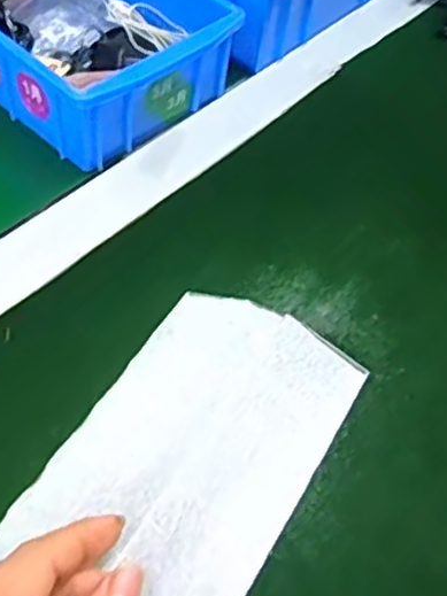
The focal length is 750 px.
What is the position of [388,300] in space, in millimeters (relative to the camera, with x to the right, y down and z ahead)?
(88, 1, 398)

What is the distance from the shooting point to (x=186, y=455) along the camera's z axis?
0.335 metres

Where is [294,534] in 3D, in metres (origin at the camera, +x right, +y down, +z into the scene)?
(0.030, 0.098, 0.317)

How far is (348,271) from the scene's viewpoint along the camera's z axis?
0.410m

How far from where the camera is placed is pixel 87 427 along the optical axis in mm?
342

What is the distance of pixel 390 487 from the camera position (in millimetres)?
335

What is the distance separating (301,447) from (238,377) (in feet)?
0.150

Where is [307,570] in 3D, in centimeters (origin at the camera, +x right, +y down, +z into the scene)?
(3.4, 10.9, 30.9)

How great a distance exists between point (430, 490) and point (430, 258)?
0.140 meters

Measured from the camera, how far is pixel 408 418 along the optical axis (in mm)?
357

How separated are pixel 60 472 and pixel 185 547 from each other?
0.206 ft

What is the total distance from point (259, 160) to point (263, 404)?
18.5 cm

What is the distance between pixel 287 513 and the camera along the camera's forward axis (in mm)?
322

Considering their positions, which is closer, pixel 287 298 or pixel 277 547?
pixel 277 547

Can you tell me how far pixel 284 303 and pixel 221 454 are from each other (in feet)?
0.304

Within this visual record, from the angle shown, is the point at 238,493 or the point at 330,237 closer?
the point at 238,493

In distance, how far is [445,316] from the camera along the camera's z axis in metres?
0.394

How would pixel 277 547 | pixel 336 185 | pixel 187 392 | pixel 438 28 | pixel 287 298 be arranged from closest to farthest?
pixel 277 547, pixel 187 392, pixel 287 298, pixel 336 185, pixel 438 28

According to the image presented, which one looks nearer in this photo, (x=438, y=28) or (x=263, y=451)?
(x=263, y=451)

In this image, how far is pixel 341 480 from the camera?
0.335 metres

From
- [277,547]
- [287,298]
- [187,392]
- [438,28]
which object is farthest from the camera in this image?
[438,28]

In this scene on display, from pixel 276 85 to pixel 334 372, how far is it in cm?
22.9

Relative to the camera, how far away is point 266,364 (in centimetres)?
36.6
